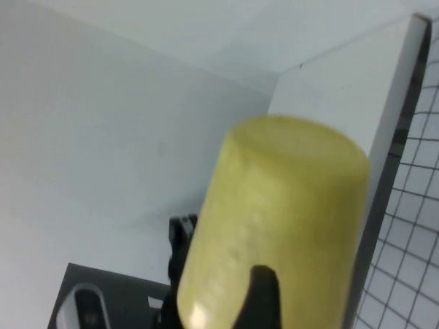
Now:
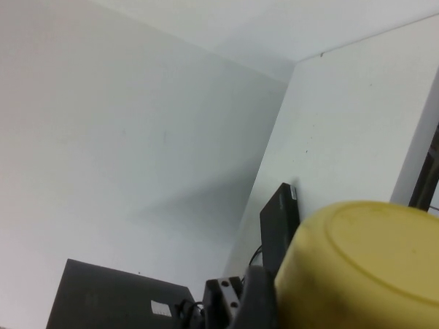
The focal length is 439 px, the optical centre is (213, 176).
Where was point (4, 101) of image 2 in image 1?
[8, 117]
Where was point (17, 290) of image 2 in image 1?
[21, 297]
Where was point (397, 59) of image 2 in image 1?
[364, 63]
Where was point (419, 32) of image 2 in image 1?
[382, 38]
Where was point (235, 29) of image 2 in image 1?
[220, 45]
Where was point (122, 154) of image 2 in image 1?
[119, 164]
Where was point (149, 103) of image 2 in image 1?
[143, 117]
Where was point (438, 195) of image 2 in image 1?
[401, 177]
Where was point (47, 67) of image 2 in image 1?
[48, 85]
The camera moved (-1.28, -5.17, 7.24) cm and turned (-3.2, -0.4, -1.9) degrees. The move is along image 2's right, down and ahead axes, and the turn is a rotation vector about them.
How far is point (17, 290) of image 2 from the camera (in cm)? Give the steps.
In image 1: (21, 297)
Lens distortion: small
With the camera's turn undone = (21, 297) rotated by (3.2, 0.4, 1.9) degrees = (24, 264)
Parallax in y = 264 - 290 = -26 px
Pixels from centre = 264 - 176 = 88 px
Depth = (focal length · move down - pixels from centre · move ahead) / parallax = (439 · (-5.17) - 88 · 7.24) / (-26) = (-2269.63 - 637.12) / (-26) = -2906.75 / (-26) = 111.8 cm
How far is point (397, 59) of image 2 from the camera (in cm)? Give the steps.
In image 1: (364, 63)
Lens distortion: small
With the camera's turn undone = (364, 63) rotated by (3.2, 0.4, 1.9) degrees = (374, 41)
Parallax in x = 374 - 397 = -23 px
Pixels from centre = 374 - 213 = 161 px
Depth = (focal length · move right - pixels from centre · move ahead) / parallax = (439 · (-1.28) - 161 · 7.24) / (-23) = (-561.92 - 1165.64) / (-23) = -1727.56 / (-23) = 75.1 cm
